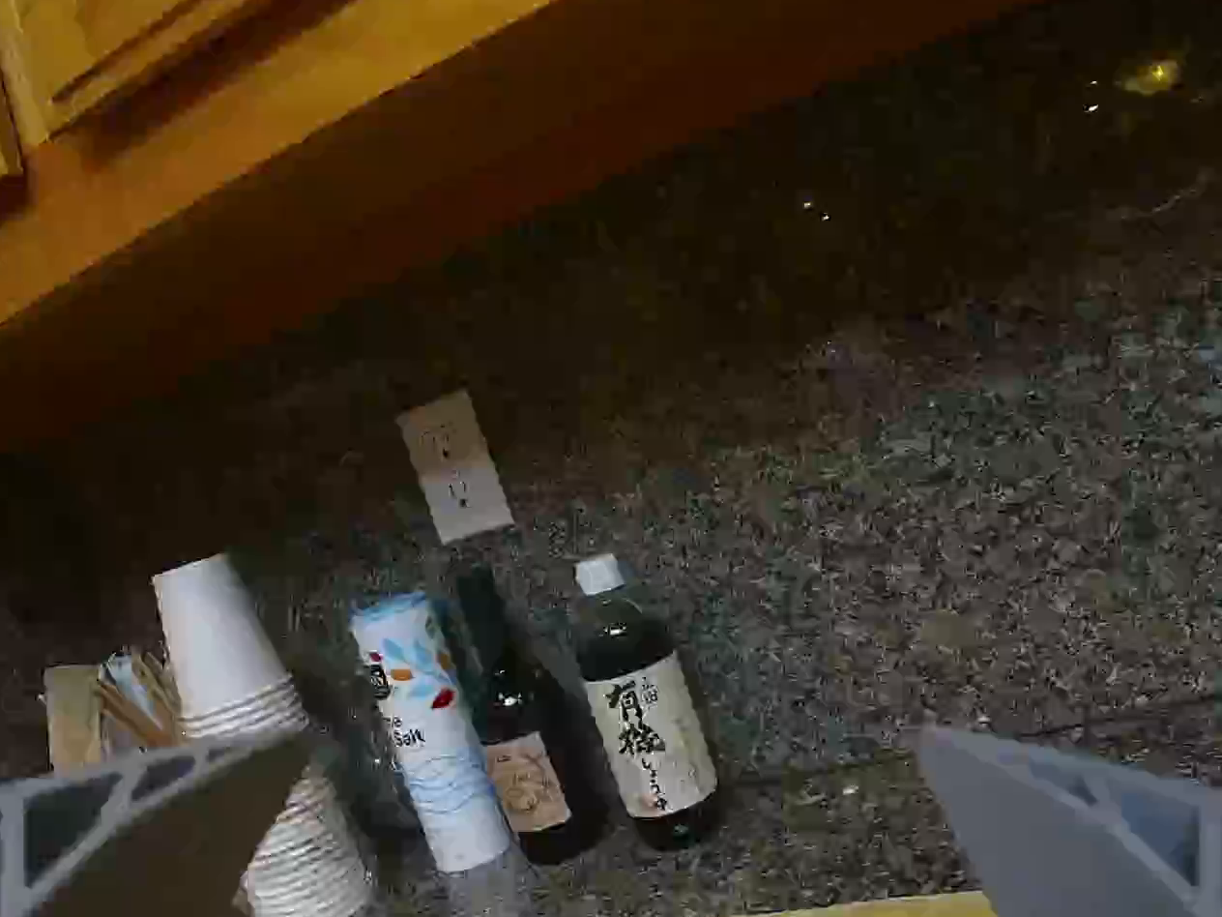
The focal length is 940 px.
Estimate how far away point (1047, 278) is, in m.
0.569
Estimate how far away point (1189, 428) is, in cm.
55.5
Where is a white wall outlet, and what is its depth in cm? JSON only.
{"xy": [451, 459], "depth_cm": 73.6}
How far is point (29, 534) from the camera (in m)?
0.850
